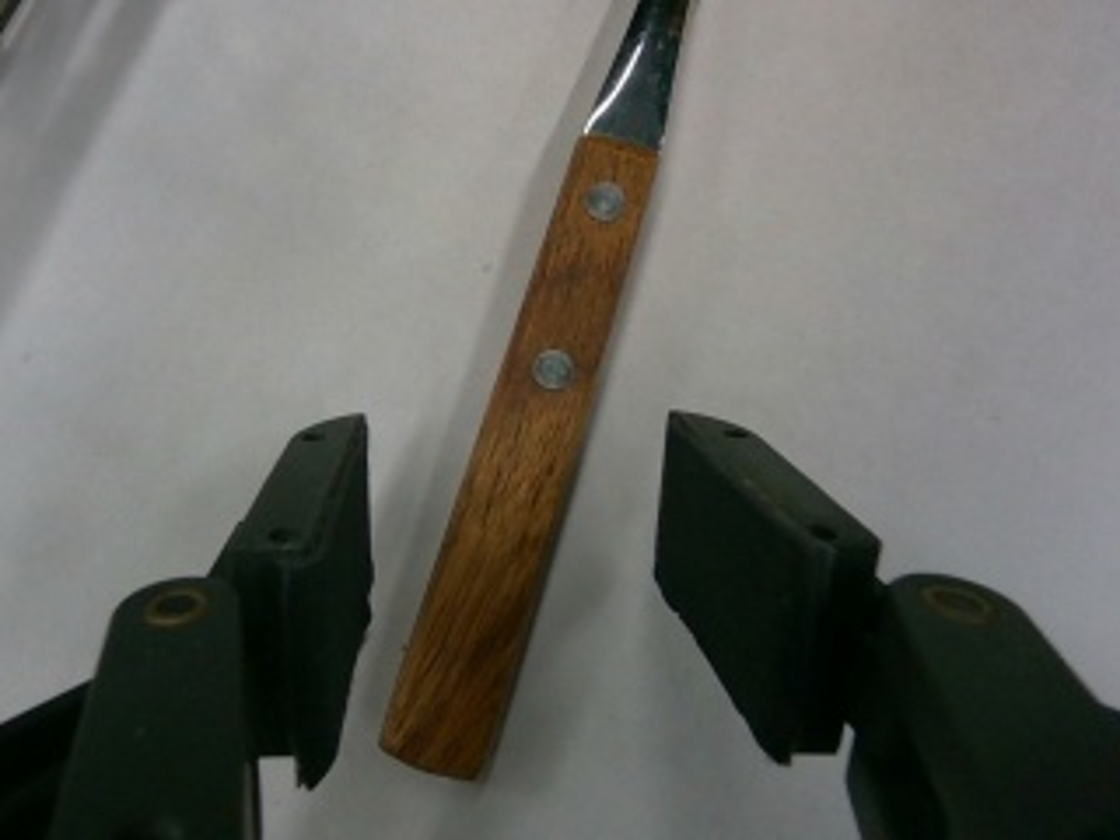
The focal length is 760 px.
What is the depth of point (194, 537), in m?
0.123
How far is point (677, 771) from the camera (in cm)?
11.7
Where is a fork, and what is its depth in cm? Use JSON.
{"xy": [537, 435], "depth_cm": 11.3}
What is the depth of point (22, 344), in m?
0.128
